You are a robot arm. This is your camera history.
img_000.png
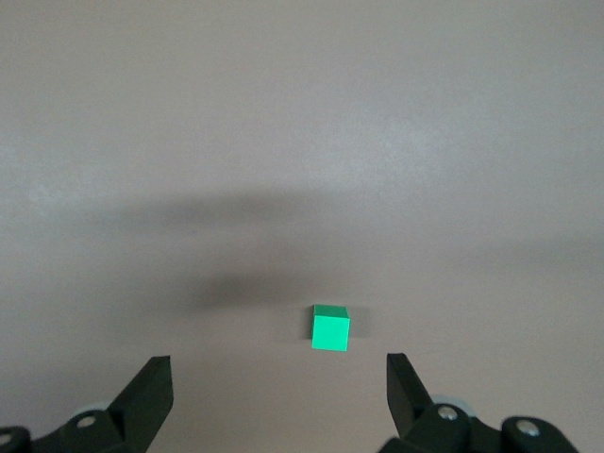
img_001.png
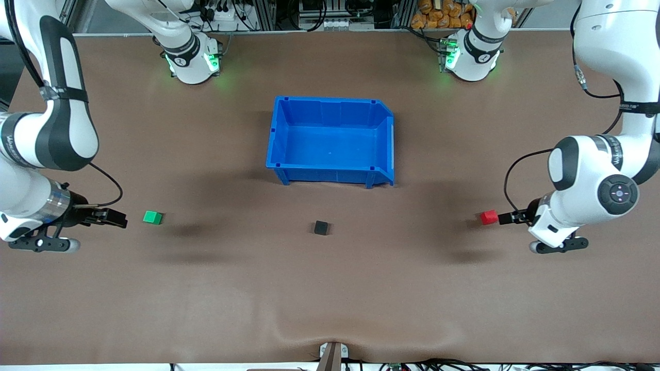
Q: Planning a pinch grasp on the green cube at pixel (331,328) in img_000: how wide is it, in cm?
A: 3.8cm
